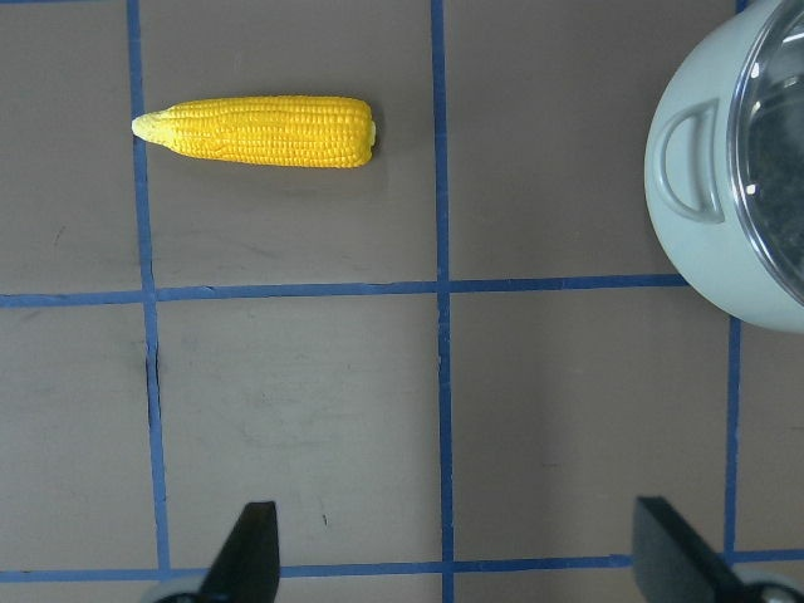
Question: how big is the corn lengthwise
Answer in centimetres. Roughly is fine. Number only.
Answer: 18

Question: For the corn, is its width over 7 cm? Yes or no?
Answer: No

